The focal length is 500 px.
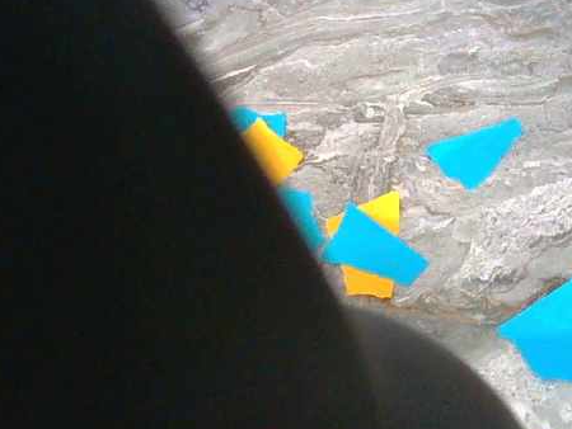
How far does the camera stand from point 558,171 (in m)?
0.315

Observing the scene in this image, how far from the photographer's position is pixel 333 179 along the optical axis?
0.380 meters

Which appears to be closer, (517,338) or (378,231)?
(517,338)

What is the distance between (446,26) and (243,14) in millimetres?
222

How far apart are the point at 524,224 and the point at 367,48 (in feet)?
0.704

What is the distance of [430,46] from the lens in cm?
41.0

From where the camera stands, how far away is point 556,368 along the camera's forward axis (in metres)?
0.262

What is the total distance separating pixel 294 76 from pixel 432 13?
13.2 cm

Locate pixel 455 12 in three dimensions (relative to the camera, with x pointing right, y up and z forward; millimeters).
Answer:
(145, 173, 418)

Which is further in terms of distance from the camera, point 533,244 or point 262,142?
point 262,142

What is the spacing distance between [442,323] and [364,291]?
5.4 cm

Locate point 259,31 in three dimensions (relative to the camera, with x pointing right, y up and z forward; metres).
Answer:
(-0.026, 0.187, 0.507)

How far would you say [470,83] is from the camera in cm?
37.6

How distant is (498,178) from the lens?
329 mm

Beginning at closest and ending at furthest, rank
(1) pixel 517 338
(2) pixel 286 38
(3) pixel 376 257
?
(1) pixel 517 338 → (3) pixel 376 257 → (2) pixel 286 38

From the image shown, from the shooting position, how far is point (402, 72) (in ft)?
1.336

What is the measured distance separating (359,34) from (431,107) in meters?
0.116

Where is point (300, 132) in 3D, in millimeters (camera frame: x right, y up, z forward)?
(12, 69, 417)

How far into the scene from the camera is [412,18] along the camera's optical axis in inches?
17.09

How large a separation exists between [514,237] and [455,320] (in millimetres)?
65

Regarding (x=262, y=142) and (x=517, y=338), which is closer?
(x=517, y=338)

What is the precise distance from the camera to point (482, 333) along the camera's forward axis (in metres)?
0.286

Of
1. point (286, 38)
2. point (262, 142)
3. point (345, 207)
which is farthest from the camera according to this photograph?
point (286, 38)
